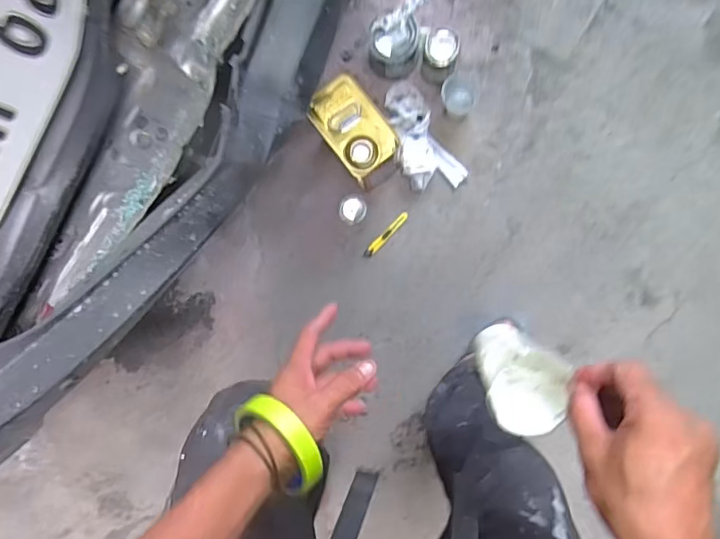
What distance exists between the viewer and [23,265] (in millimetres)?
605

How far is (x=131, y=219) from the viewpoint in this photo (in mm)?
705

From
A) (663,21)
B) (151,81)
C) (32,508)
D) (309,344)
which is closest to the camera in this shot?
(309,344)

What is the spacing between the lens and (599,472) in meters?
0.352

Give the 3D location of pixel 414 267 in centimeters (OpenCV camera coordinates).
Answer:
(11.6, -0.5, 108.8)

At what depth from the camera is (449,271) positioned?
108.5 centimetres

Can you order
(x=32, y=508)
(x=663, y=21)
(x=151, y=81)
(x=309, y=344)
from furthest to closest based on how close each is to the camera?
(x=32, y=508), (x=663, y=21), (x=151, y=81), (x=309, y=344)

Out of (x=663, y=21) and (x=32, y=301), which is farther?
(x=663, y=21)

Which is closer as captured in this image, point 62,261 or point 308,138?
point 62,261

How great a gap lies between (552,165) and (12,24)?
91.4 cm

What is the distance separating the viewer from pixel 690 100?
998 millimetres

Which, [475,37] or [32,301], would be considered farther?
[475,37]

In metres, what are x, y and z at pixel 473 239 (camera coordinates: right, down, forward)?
(0.236, -0.062, 1.076)

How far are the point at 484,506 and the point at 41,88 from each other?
0.656 metres

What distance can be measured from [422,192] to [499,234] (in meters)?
0.184

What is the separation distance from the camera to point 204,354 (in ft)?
3.732

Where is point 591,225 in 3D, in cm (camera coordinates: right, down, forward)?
(48.0, -9.2, 106.8)

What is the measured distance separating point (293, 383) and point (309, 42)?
0.426 metres

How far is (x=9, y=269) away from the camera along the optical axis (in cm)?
59.2

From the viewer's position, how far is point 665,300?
1.078m

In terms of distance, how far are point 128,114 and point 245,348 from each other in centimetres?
60.2

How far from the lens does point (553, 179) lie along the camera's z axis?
3.467 feet

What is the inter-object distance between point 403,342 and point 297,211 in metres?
0.360
